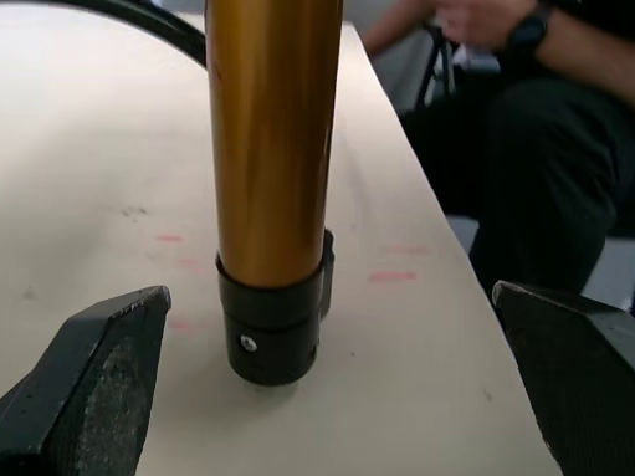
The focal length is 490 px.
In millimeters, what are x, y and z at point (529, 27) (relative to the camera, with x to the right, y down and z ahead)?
(254, -251, 606)

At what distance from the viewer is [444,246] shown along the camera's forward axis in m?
0.230

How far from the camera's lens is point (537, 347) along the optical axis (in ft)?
0.292

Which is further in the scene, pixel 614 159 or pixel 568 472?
pixel 614 159

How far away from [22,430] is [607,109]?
70.6cm

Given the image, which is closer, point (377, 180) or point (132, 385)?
point (132, 385)

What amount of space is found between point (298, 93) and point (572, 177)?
59.0 centimetres

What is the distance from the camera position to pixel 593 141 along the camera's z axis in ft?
1.962

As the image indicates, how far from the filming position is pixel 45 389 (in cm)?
5.9

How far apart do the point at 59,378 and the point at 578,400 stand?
2.96 inches

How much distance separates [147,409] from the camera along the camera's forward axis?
0.084 meters

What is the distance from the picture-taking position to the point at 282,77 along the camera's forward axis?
0.307 feet

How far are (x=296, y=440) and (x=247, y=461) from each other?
14mm

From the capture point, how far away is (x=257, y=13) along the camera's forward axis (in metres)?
0.088

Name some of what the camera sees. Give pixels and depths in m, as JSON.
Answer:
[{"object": "seated person", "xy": [562, 136], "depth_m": 0.592}]

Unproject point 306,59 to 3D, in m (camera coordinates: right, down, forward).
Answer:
(-0.002, -0.034, 0.094)

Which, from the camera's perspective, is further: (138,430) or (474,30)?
(474,30)

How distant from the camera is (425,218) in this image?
250mm
